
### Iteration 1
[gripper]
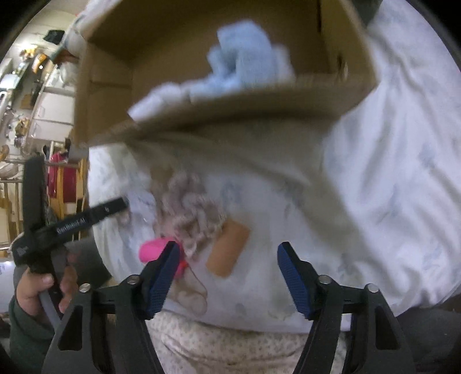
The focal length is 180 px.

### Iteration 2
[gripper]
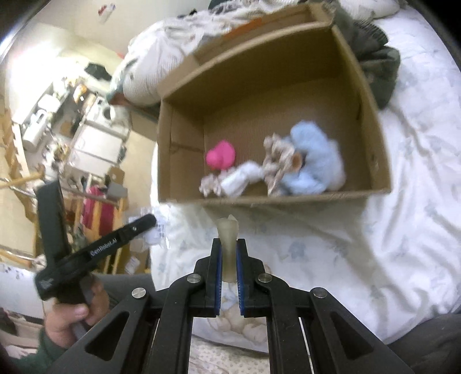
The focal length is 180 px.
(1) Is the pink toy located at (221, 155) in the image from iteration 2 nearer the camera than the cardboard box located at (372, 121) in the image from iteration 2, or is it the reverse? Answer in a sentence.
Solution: When the pink toy located at (221, 155) in the image from iteration 2 and the cardboard box located at (372, 121) in the image from iteration 2 are compared by distance to the camera, the closer is the cardboard box.
